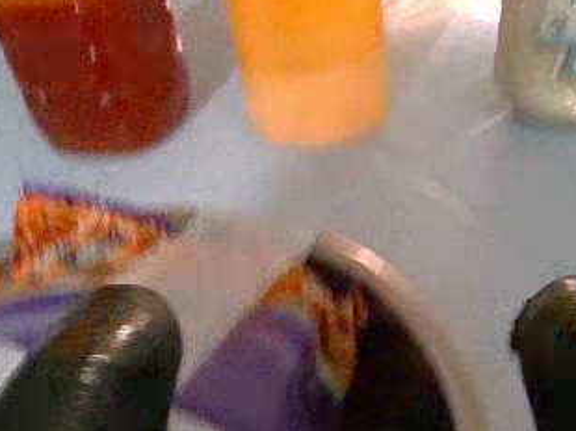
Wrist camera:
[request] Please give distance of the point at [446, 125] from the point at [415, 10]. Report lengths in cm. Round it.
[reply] 9
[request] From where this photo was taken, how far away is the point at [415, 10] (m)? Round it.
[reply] 0.34
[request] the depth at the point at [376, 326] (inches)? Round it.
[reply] 6
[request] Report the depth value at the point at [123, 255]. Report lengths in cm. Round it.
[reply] 17
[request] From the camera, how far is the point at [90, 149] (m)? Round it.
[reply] 0.28
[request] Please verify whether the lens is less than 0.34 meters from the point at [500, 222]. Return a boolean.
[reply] True
